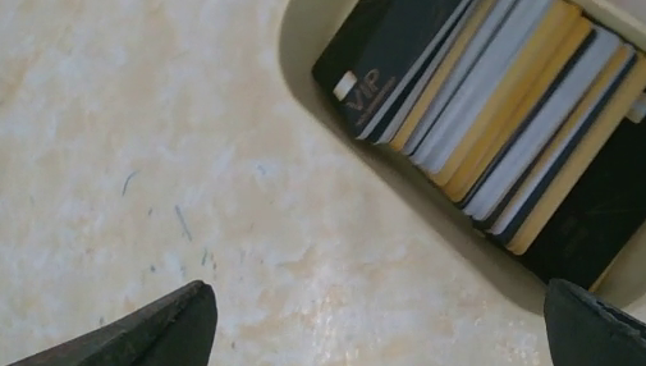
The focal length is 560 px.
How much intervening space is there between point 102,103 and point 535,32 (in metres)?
0.29

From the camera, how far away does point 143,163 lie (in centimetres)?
36.2

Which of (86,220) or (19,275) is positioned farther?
(19,275)

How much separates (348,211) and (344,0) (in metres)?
0.10

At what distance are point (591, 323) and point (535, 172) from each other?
105 millimetres

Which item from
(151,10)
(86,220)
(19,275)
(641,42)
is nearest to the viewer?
(641,42)

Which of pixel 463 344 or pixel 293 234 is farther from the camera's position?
pixel 293 234

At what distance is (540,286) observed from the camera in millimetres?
205

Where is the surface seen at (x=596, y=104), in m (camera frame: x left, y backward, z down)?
(-0.100, -0.193, -0.029)

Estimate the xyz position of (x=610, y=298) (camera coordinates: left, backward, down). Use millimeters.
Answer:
(-112, -200, 45)

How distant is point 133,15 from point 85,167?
10.5 centimetres

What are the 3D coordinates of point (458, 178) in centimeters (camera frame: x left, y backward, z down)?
(-5.6, -22.1, -0.2)

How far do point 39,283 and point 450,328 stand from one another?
31.4cm

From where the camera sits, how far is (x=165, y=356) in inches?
4.59

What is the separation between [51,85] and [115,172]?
0.305ft

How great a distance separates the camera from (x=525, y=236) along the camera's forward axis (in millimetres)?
206

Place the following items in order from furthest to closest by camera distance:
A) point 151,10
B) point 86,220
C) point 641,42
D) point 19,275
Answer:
point 19,275, point 86,220, point 151,10, point 641,42

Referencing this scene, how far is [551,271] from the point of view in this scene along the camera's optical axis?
206mm

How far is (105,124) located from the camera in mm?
384

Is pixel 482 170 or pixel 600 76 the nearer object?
pixel 600 76

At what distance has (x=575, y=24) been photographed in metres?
0.20

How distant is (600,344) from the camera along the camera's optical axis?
4.03 inches

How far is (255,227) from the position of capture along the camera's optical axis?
1.020ft
